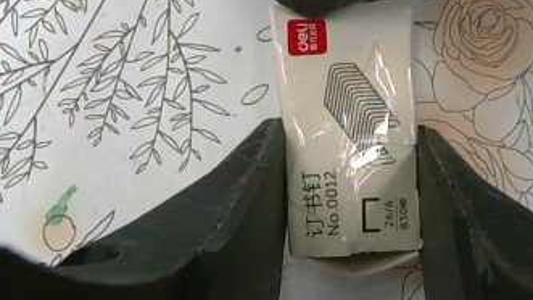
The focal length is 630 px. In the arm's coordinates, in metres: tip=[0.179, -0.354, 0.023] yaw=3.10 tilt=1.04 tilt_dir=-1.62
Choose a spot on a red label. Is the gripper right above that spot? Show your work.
Red label: at (305, 34)
Where the gripper would land: (353, 140)
Error right in the picture ≈ -0.011 m
Error up in the picture ≈ 0.023 m
Picture right, in the arm's axes = (cos(yaw), sin(yaw)) = (cos(3.10), sin(3.10)) = (-0.999, 0.042)
Picture up, in the arm's axes = (-sin(yaw), cos(yaw)) = (-0.042, -0.999)
Move = error right × picture right + error up × picture up = -0.011 × (-0.999, 0.042) + 0.023 × (-0.042, -0.999) = (0.010, -0.023) m
New position = tip + move = (0.179, -0.354) + (0.010, -0.023) = (0.189, -0.377) m
Length of the move = √(0.010² + (-0.023)²) = 0.025 m
Lined up (within 0.02 m)? 0.025 ≥ 0.02, so no
